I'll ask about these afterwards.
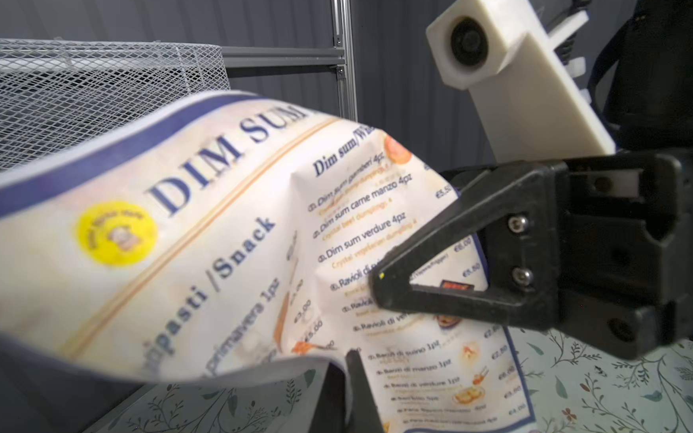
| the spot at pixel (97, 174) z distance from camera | 2.4in |
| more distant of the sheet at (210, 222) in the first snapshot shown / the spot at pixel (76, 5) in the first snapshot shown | The spot at pixel (76, 5) in the first snapshot shown |
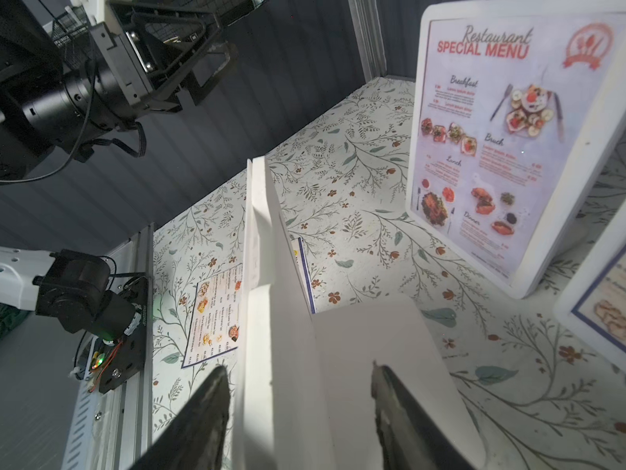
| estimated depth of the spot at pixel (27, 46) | 8.4in |
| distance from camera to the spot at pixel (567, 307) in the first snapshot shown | 4.4in |
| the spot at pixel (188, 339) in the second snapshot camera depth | 15.2in |
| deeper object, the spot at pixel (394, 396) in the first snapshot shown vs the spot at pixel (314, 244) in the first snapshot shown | The spot at pixel (394, 396) in the first snapshot shown |
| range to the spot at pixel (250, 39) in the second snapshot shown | 22.7in |
